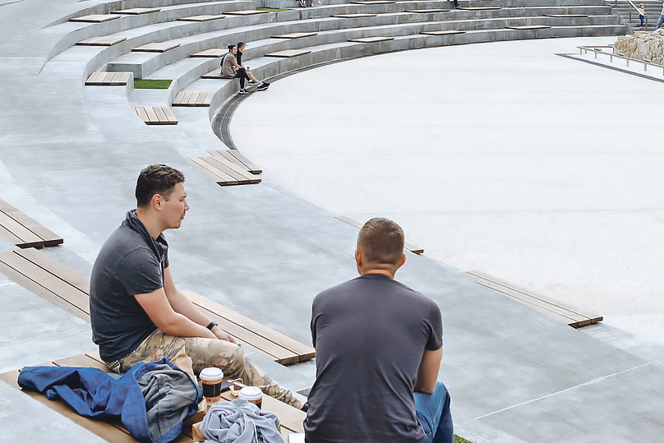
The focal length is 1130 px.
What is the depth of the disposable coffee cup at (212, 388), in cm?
501.2
